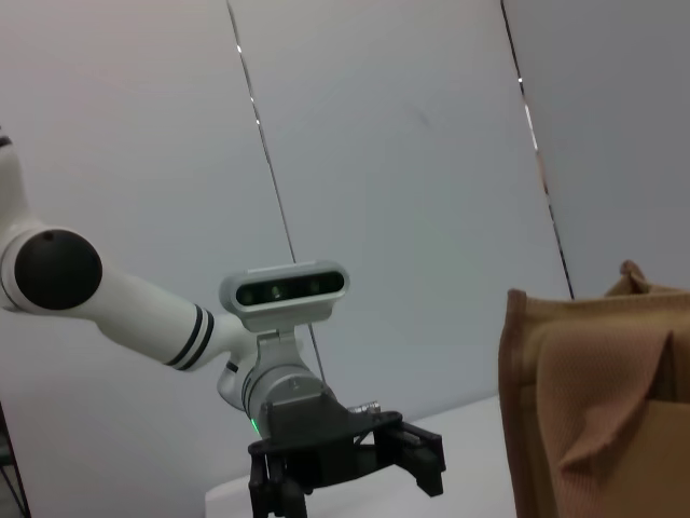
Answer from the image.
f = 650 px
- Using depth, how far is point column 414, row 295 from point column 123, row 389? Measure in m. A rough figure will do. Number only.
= 0.41
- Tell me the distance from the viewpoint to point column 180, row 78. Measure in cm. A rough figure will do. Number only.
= 85
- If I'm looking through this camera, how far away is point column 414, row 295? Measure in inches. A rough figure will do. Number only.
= 37
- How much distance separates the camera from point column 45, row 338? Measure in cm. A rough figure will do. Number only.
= 81
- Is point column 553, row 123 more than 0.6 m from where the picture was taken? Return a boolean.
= true
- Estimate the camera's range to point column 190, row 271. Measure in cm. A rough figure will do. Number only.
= 85
